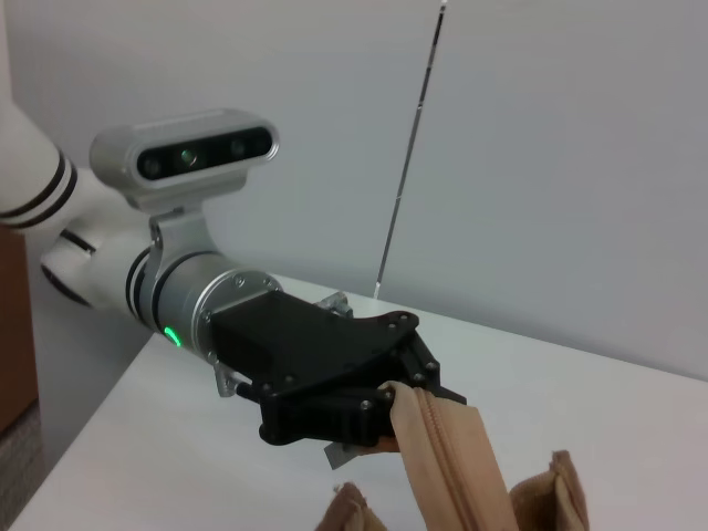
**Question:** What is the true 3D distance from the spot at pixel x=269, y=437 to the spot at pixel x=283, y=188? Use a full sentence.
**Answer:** From the spot at pixel x=269, y=437 to the spot at pixel x=283, y=188 it is 47.8 cm.

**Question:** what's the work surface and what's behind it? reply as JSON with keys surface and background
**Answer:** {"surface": "white tabletop", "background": "plain light grey panels with a dark seam"}

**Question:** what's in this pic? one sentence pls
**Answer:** A white and silver robot arm with a camera mounted on it and a black gripper holding a piece of beige zippered fabric.

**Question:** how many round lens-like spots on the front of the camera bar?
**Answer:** Three

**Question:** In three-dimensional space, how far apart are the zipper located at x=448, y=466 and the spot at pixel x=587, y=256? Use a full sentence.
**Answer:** In the real scene, the zipper located at x=448, y=466 and the spot at pixel x=587, y=256 are separated by 52.6 cm, point to point.

